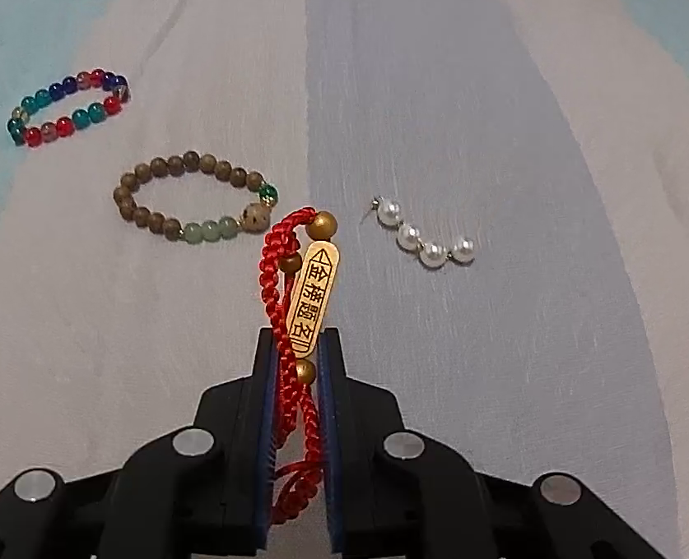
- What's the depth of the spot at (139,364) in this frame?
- I'd say 18 centimetres.
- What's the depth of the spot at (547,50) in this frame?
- I'd say 31 centimetres.
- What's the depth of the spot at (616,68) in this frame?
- I'd say 31 centimetres.
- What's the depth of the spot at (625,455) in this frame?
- I'd say 18 centimetres.
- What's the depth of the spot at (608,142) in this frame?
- I'd say 26 centimetres.
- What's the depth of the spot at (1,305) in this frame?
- I'd say 18 centimetres.
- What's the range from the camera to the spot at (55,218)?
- Estimated at 21 centimetres.
